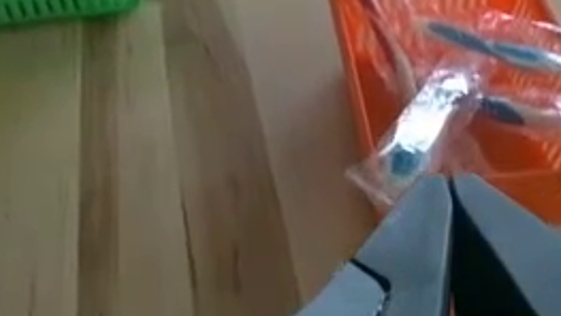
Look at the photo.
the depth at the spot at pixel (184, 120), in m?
0.367 m from the camera.

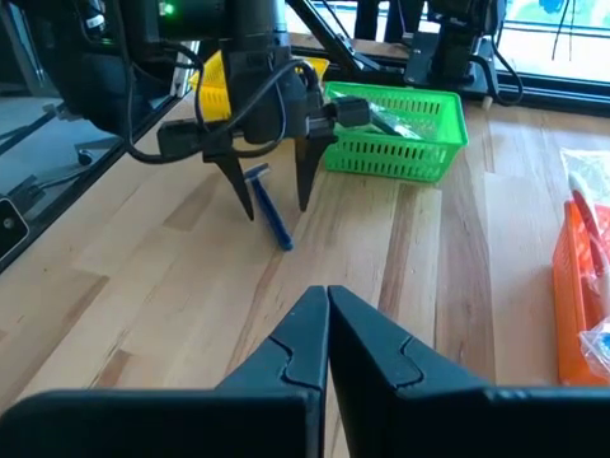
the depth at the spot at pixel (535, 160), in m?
0.483 m from the camera.

